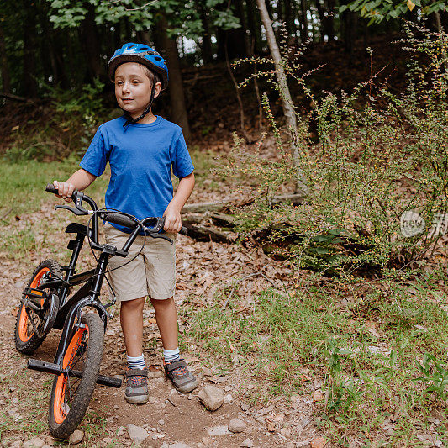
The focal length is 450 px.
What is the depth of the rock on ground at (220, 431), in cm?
295.3
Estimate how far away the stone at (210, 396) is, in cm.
316.8
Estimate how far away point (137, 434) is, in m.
2.892
